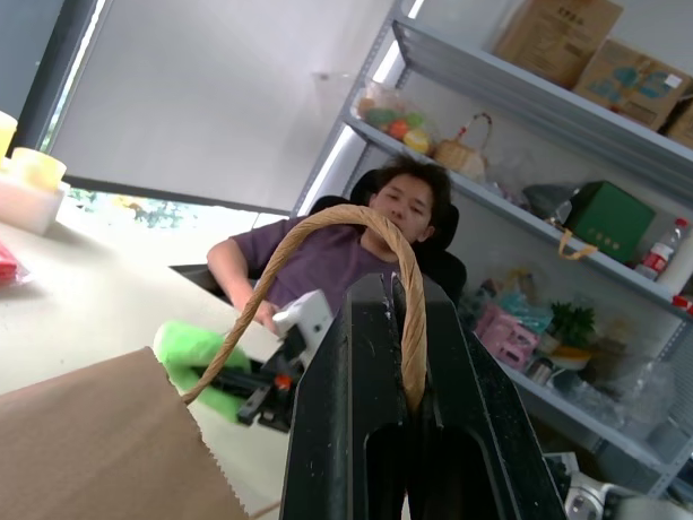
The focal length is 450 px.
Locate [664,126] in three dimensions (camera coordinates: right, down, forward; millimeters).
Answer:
(994, -420, 1389)

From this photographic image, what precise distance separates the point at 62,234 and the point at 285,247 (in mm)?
630

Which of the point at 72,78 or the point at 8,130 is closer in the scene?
the point at 8,130

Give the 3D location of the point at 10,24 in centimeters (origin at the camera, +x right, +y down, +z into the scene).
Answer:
(-58.3, -41.0, 76.1)

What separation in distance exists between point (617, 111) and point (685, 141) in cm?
21.2

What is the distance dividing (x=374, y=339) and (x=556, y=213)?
1552mm

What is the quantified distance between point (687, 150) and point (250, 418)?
1.51m

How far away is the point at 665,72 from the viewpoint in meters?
1.34

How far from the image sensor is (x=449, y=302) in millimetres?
78

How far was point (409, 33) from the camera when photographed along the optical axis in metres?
1.55

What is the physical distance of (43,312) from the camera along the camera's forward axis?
1.466 ft

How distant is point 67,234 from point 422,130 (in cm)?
119.0

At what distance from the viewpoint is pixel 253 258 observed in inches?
43.68

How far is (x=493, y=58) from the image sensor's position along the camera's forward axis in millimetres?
1420

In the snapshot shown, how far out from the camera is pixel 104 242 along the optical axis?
67.2 cm

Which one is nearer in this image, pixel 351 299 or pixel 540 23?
pixel 351 299

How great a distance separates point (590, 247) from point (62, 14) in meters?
1.47

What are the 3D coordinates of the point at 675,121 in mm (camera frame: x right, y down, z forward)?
(1002, -423, 1353)

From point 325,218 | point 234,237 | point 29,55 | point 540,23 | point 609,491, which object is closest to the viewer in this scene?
point 325,218

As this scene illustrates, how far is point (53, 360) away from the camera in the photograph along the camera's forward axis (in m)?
0.40

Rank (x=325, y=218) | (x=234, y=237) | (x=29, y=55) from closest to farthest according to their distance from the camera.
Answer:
(x=325, y=218) → (x=29, y=55) → (x=234, y=237)

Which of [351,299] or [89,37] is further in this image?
[89,37]

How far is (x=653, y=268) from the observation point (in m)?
1.40
